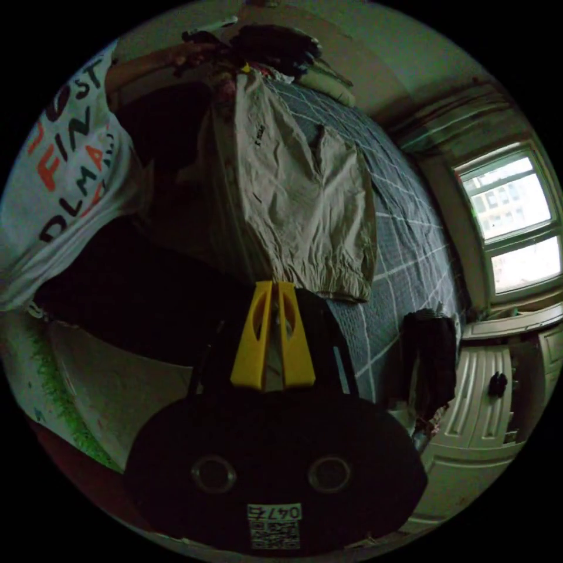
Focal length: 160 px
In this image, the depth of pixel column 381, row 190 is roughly 19.5 in.
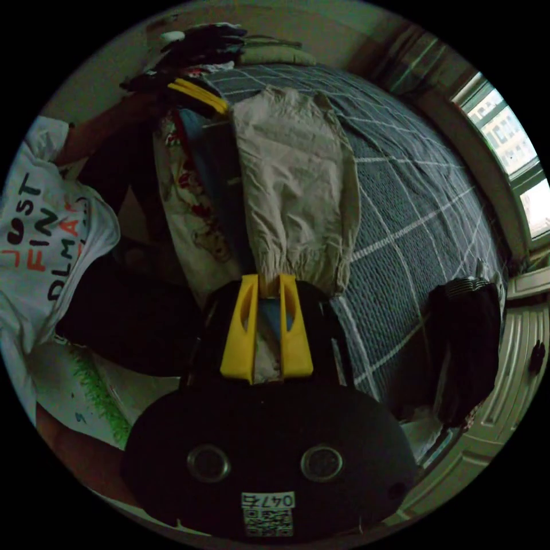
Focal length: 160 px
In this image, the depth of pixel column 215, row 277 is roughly 8.4 in.
